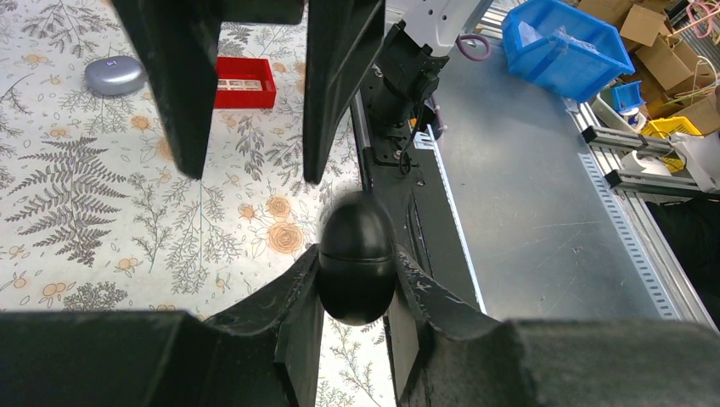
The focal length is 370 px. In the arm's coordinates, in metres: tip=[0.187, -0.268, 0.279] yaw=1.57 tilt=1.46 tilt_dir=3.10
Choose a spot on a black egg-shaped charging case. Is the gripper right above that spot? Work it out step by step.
Black egg-shaped charging case: pixel (357, 246)
Where the gripper would land: (277, 365)
Error right in the image ~ -0.012 m, ignoring height (the point only appears right of the landing spot because of the viewpoint)
Error up in the image ~ -0.018 m, ignoring height (the point only appears above the landing spot because of the viewpoint)
Image right, in the arm's axes = (cos(yaw), sin(yaw)) = (cos(1.57), sin(1.57)) = (0.001, 1.000)
Image up, in the arm's axes = (-sin(yaw), cos(yaw)) = (-1.000, 0.001)
Move = error right * image right + error up * image up = -0.012 * (0.001, 1.000) + (-0.018) * (-1.000, 0.001) = (0.018, -0.012) m
Goal = tip + move = (0.187, -0.268) + (0.018, -0.012) = (0.205, -0.280) m
Length of the move = sqrt(0.018**2 + (-0.012)**2) = 0.022 m
Lined up (within 0.02 m)? 0.022 >= 0.02, so no
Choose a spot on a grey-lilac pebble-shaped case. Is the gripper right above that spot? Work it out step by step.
Grey-lilac pebble-shaped case: pixel (115, 75)
Where the gripper would land: (277, 365)
Error right in the image ~ -0.236 m
Error up in the image ~ 0.306 m
Image right, in the arm's axes = (cos(yaw), sin(yaw)) = (cos(1.57), sin(1.57)) = (0.001, 1.000)
Image up, in the arm's axes = (-sin(yaw), cos(yaw)) = (-1.000, 0.001)
Move = error right * image right + error up * image up = -0.236 * (0.001, 1.000) + 0.306 * (-1.000, 0.001) = (-0.306, -0.236) m
Goal = tip + move = (0.187, -0.268) + (-0.306, -0.236) = (-0.119, -0.504) m
Length of the move = sqrt((-0.306)**2 + (-0.236)**2) = 0.386 m
Lined up (within 0.02 m)? 0.386 >= 0.02, so no
